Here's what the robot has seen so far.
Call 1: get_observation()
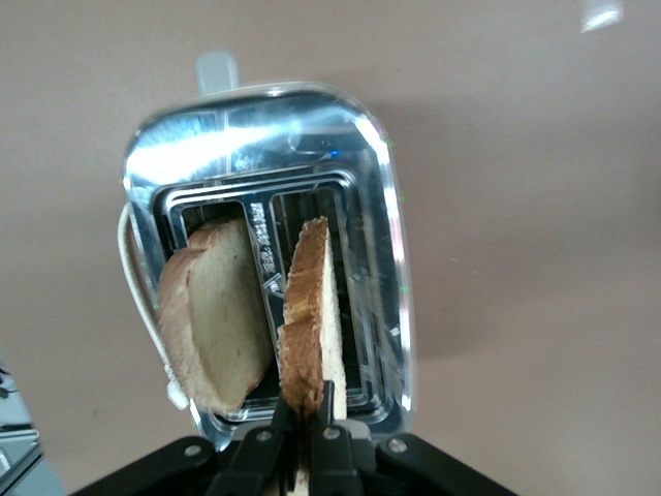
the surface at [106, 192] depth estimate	40 cm
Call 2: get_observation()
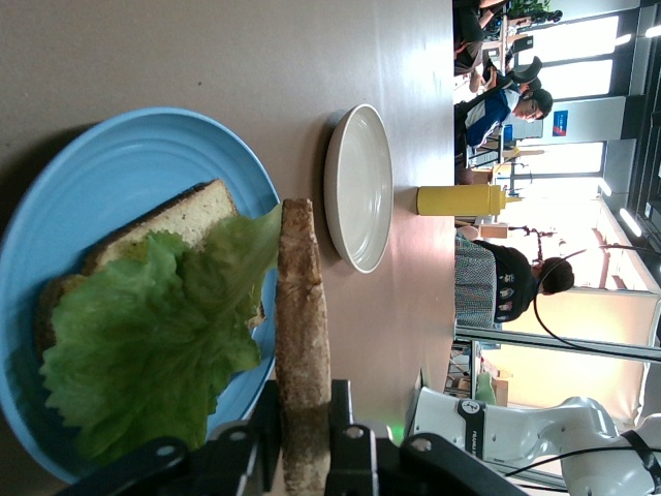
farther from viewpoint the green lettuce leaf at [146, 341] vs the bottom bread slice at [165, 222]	The bottom bread slice
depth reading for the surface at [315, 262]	15 cm
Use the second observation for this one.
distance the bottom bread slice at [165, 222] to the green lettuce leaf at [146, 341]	7 cm
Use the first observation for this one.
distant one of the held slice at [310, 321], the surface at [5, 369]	The surface at [5, 369]
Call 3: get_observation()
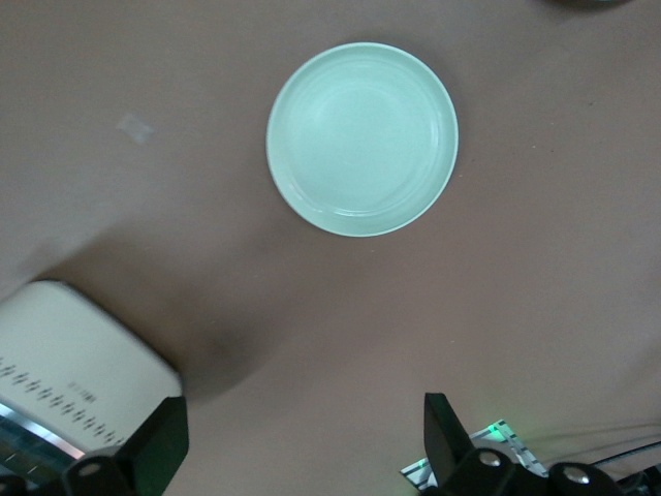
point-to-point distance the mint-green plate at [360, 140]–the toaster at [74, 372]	40 cm
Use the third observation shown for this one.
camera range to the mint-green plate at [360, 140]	43 cm
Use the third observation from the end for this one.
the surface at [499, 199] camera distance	39 cm
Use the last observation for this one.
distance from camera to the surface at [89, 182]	45 cm
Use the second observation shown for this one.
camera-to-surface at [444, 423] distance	86 cm
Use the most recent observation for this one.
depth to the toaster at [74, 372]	43 cm
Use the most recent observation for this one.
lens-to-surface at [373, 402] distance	60 cm
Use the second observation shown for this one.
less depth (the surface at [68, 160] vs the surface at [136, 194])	The surface at [68, 160]
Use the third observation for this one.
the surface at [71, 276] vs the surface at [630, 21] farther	The surface at [71, 276]
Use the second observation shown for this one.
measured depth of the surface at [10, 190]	16 cm
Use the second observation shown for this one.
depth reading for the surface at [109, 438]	18 cm
